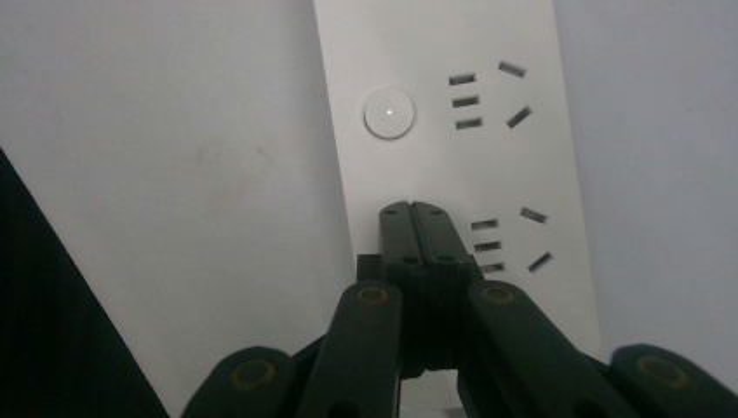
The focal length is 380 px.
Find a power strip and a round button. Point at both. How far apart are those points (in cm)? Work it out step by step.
Power strip: pixel (444, 75), depth ≈ 10.8 cm
Round button: pixel (389, 108), depth ≈ 10.8 cm
Difference in the image plane ≈ 1.9 cm
Depth difference = 10.8 - 10.8 = 0.0 cm
Straight-line distance = √(difference in the image plane² + depth difference²) = √(1.9² + 0.0²) = 1.9 cm
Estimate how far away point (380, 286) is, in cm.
7.1
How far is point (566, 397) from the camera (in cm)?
4.8
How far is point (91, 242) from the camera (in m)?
0.145
